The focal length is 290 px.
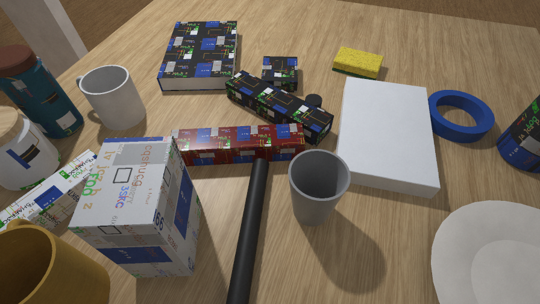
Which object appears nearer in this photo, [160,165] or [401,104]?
[160,165]

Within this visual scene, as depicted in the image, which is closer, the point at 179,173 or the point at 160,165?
the point at 160,165

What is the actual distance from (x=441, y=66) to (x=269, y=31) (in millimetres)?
388

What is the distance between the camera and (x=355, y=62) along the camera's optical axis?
0.570 m

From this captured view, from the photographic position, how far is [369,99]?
1.619 ft

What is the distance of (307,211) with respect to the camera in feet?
1.122

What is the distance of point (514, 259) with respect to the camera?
1.157 feet

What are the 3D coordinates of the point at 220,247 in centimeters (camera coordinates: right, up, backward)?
(-6.4, -12.2, -36.8)

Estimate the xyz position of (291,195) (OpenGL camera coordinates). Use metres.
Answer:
(0.027, -0.053, -0.348)

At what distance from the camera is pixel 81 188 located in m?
0.393

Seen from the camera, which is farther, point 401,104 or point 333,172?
point 401,104

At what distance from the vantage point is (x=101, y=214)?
0.774 ft

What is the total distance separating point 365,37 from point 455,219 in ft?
1.526

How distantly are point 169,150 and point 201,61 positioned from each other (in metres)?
0.338

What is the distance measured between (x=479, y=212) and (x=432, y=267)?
113 mm

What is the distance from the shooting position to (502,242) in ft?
1.200

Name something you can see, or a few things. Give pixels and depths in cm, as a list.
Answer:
- cup (318,183): 38.9 cm
- box (240,143): 42.2 cm

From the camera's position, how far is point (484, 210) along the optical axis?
0.381m
